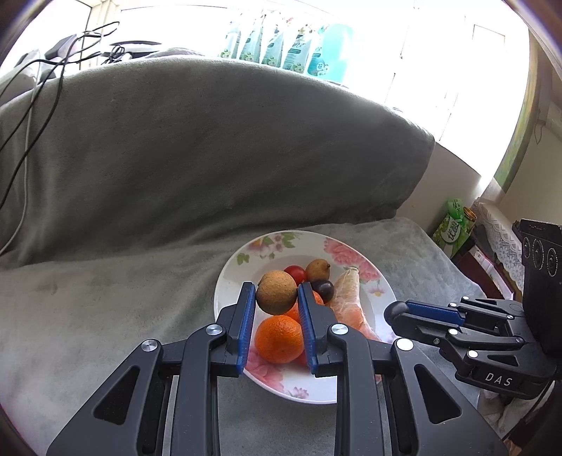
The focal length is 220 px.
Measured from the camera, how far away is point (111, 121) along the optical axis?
129 mm

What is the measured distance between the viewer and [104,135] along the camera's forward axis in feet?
0.43

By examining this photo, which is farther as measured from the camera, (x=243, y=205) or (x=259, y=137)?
(x=243, y=205)

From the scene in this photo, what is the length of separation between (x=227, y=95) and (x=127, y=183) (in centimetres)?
13.0

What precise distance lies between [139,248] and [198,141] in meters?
0.14

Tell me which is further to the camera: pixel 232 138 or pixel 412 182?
pixel 412 182

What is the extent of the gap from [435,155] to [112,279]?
0.59m

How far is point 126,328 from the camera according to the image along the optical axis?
14.0 cm

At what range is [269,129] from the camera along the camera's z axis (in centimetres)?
20.5

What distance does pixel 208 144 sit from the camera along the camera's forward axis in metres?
0.19

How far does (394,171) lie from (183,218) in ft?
1.10

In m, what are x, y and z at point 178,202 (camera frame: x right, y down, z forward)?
(-0.109, -0.034, 0.220)

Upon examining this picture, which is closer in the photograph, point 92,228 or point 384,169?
point 92,228

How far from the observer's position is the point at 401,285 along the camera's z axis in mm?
257

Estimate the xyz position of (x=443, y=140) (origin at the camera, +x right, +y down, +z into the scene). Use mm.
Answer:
(1468, -818, 1355)

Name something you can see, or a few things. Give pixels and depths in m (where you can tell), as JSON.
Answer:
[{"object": "grey plush blanket", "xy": [176, 158], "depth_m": 0.185}, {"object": "brown fruit", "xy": [276, 292], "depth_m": 0.116}, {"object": "green packet", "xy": [451, 232], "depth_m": 0.555}, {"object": "window", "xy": [439, 70]}]

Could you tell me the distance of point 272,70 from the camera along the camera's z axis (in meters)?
0.17

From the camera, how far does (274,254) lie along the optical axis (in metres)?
0.22
